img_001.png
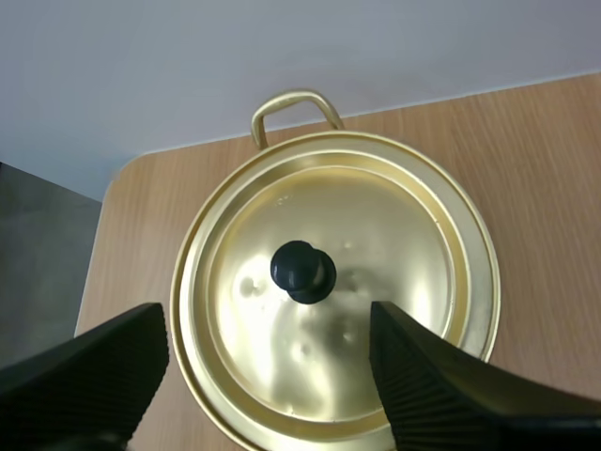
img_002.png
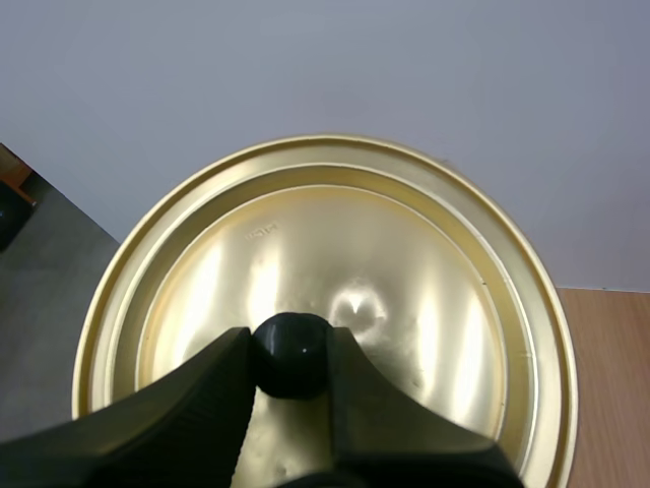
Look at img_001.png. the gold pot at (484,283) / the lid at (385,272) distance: 4.4 centimeters.
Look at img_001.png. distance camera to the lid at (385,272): 17.7 centimeters.
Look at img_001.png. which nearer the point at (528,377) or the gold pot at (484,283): The gold pot at (484,283).
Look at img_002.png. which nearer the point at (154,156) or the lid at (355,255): The lid at (355,255).
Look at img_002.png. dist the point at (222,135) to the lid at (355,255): 22.4 centimeters.
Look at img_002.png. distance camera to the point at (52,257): 175.2 centimeters.
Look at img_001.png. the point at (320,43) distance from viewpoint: 22.9 centimeters.
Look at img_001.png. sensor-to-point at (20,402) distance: 6.0 centimeters.
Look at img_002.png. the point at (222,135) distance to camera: 33.1 centimeters.
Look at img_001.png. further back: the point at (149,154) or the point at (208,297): The point at (149,154).
